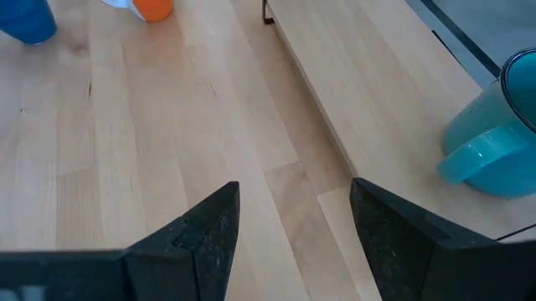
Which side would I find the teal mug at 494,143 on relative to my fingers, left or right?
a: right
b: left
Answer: a
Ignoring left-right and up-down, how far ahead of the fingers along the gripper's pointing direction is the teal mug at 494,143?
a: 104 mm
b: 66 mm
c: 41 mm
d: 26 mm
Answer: a
